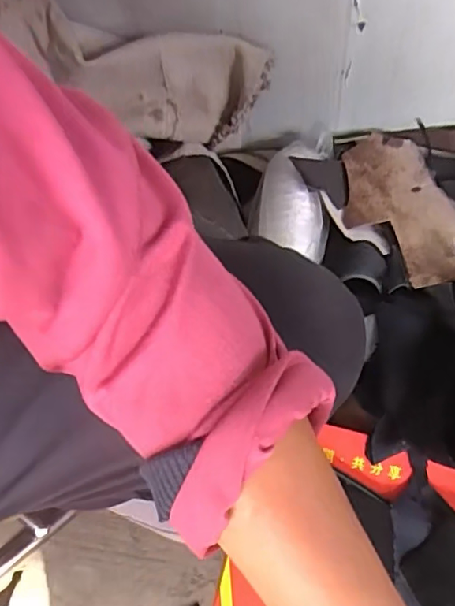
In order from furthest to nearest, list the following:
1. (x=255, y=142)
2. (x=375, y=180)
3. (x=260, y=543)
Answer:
(x=255, y=142) > (x=375, y=180) > (x=260, y=543)

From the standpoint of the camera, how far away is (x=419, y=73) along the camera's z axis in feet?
1.743

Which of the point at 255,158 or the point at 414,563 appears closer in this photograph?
the point at 414,563

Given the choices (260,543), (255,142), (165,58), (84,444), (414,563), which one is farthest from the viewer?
(255,142)

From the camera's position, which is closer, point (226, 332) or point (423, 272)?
point (226, 332)

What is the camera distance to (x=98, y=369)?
0.241m

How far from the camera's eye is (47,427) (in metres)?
0.319

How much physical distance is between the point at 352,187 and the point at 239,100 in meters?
0.152

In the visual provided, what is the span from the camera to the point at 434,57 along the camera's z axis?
1.672ft

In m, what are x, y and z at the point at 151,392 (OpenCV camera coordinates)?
(-0.031, 0.037, 0.233)

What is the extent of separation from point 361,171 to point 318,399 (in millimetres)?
418

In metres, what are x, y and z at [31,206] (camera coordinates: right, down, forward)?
(-0.061, -0.030, 0.188)

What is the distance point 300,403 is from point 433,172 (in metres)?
0.425

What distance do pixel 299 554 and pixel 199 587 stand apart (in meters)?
0.454

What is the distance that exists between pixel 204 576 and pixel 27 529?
205mm

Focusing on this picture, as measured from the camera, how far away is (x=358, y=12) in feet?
1.616

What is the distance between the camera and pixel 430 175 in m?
0.569

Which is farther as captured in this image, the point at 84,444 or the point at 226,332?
the point at 84,444

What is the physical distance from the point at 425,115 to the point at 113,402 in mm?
464

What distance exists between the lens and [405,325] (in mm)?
535

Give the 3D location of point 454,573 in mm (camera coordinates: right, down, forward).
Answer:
(198, 236, 461)

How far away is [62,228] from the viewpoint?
0.197m

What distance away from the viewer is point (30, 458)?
1.069ft
